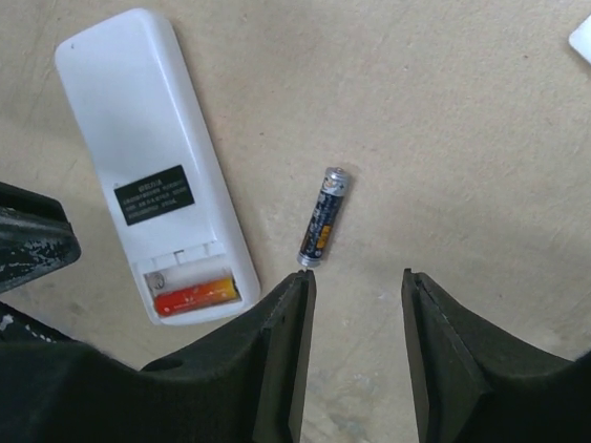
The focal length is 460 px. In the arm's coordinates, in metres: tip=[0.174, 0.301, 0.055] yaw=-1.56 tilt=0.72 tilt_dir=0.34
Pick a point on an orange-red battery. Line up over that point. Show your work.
Orange-red battery: at (212, 293)
Spot straight below the gripper: (387, 246)
Offset right in the image ≈ -0.073 m
Offset up in the image ≈ -0.022 m
Image right, in the arm's axes = (cos(yaw), sin(yaw)) = (cos(-1.56), sin(-1.56)) = (0.011, -1.000)
Image up, in the arm's axes = (-sin(yaw), cos(yaw)) = (1.000, 0.011)
Move = offset right × image right + offset up × image up = -0.073 × (0.011, -1.000) + (-0.022) × (1.000, 0.011) = (-0.023, 0.073) m
Target = tip + move = (0.174, 0.301) + (-0.023, 0.073) = (0.151, 0.374) m
Length of the move = √((-0.023)² + 0.073²) = 0.077 m
Lined up already (within 0.02 m)? 0.077 ≥ 0.02, so no
